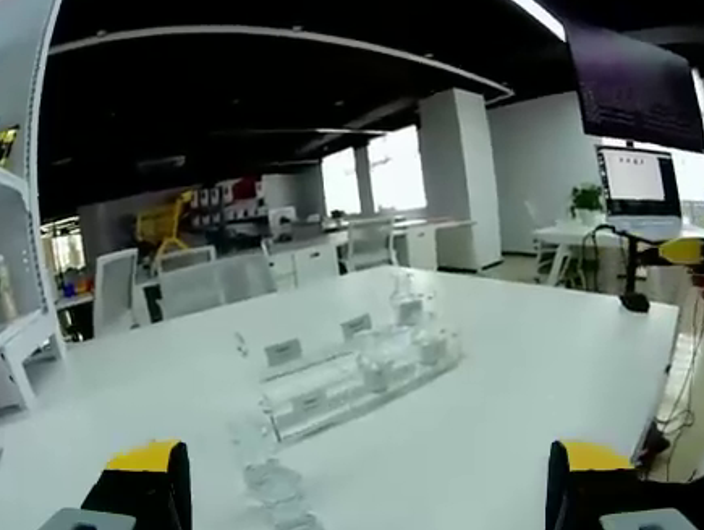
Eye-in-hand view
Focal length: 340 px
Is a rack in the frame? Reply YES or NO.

YES.

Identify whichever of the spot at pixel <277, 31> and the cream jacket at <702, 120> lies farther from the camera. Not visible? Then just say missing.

missing

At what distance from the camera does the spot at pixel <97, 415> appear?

Around 0.45 m.

